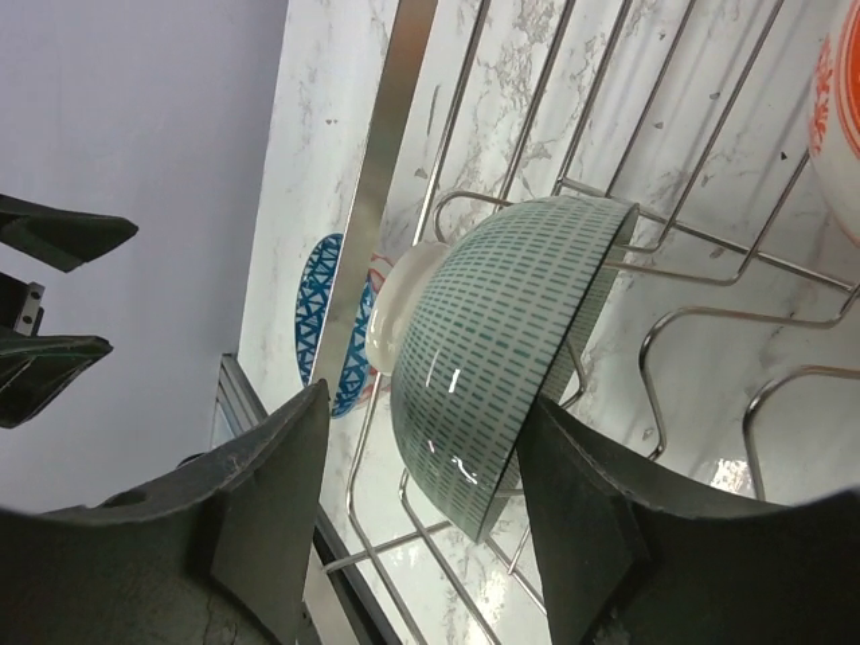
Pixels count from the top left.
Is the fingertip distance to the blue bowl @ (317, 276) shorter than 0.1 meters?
Nope.

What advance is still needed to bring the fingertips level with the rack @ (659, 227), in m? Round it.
Roughly 0.09 meters.

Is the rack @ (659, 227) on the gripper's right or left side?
Right.

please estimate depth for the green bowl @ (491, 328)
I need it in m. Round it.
Roughly 0.12 meters.

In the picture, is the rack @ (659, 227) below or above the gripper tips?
Above.

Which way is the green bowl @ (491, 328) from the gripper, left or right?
Right.

